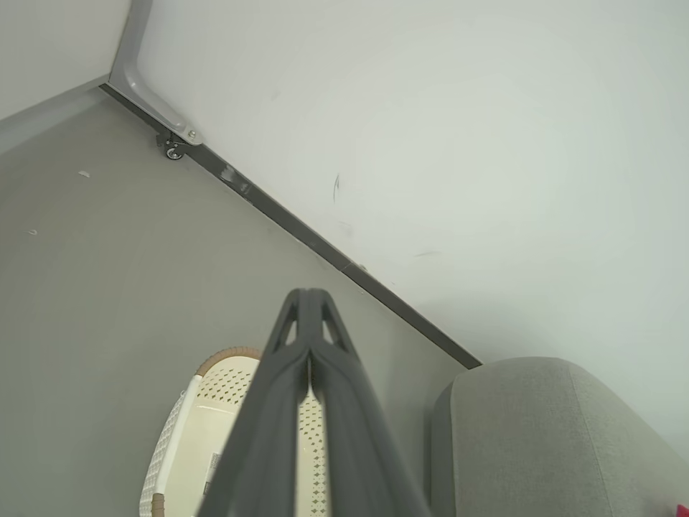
(1) What's the distance to the point at (237, 95) from the camera position? Use a full sentence.
Solution: The point at (237, 95) lies at roughly 74.4 cm from the camera.
(2) what is distance of the point at (281, 113) to the camera
Use a full sentence.
Solution: In camera coordinates, the point at (281, 113) has a depth of 75.4 cm.
(3) Identify whichever of the point at (239, 146) and the basket lies farther from the camera. Use a full sentence.
Solution: Of the pair the point at (239, 146) and the basket, the one farther out is the point at (239, 146).
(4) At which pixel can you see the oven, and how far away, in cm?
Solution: There isn't an oven in this view.
